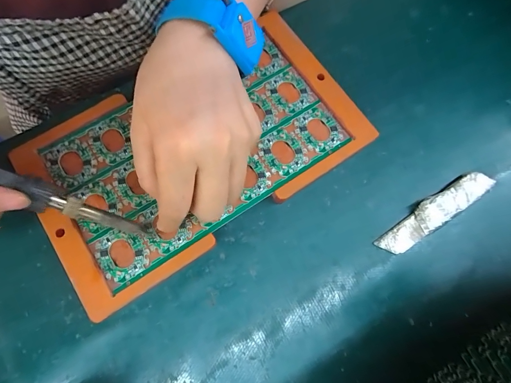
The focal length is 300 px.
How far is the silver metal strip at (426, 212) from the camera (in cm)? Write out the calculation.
Edges: (381, 248), (485, 175)
Real span ~ 9.5 cm
Span in pixels = sqrt((485 - 381)**2 + (248 - 175)**2) = 127 px
Depth = focal length * real span / span in pixels = 300 * 9.5 / 127 = 22.4 cm
